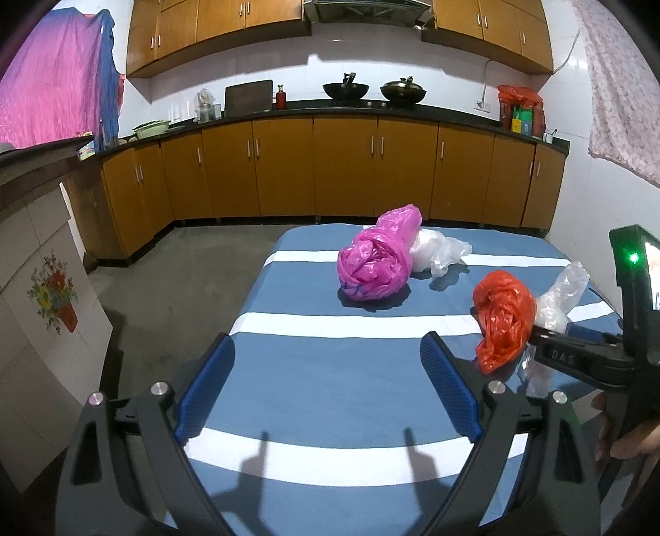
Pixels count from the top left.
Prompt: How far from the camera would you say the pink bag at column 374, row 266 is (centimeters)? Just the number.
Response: 24.4

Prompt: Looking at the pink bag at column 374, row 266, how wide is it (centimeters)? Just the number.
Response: 7.1

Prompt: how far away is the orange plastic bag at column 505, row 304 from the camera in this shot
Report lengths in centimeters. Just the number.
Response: 18.2

